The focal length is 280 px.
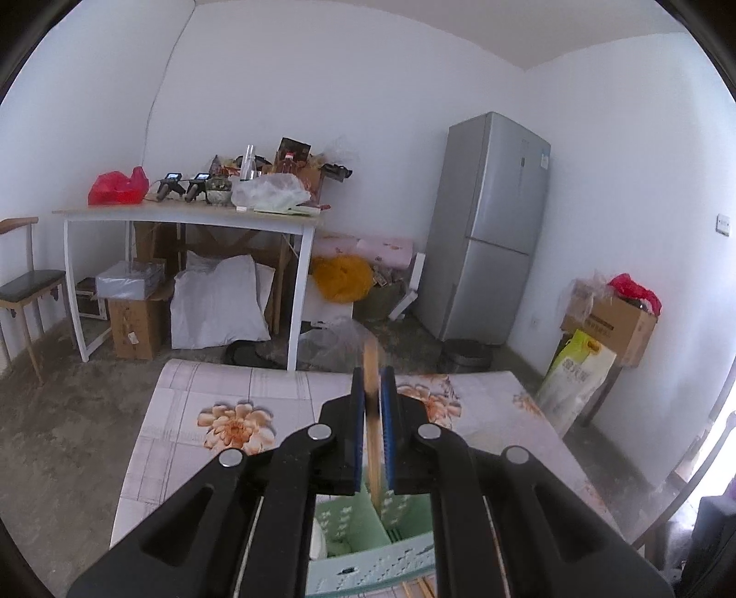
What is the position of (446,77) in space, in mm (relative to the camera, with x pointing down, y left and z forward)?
(-1905, -640, 1683)

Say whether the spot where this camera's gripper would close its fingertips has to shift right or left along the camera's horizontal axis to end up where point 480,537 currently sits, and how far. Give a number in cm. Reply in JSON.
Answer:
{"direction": "right", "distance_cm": 2.3}

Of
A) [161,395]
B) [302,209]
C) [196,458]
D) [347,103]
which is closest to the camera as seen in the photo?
[196,458]

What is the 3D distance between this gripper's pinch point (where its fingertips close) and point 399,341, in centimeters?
165.2

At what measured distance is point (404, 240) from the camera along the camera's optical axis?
6.734ft

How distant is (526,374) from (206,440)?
181.6 centimetres

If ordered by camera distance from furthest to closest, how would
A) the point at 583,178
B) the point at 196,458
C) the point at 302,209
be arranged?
the point at 583,178, the point at 302,209, the point at 196,458

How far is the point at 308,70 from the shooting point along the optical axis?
1520mm

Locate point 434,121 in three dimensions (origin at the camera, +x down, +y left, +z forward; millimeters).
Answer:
(-1467, -514, 1817)

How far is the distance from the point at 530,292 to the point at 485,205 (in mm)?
720

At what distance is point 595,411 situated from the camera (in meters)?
1.11

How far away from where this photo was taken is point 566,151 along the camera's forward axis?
4.591 feet

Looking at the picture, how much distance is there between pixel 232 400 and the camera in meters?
0.37

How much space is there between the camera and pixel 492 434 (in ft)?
1.38

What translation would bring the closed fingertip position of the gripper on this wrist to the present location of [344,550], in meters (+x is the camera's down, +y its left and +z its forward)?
(0.192, 0.023, 0.062)

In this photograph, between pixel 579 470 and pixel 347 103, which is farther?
pixel 347 103

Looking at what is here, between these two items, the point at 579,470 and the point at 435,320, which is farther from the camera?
the point at 435,320

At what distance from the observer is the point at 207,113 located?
4.889 ft

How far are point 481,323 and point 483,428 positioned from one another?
151.0 centimetres

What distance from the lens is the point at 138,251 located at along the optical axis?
1.26 meters

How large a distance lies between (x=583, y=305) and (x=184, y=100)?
2.98m

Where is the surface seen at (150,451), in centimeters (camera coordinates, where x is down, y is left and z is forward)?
(17.7, 27.0, 23.8)

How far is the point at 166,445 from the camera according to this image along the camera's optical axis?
25.9 centimetres

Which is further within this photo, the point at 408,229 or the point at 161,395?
the point at 408,229

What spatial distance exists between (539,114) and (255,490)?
2.68m

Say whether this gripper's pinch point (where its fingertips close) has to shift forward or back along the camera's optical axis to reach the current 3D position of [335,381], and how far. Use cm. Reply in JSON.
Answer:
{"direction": "forward", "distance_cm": 34.7}

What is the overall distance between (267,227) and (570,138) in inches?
81.31
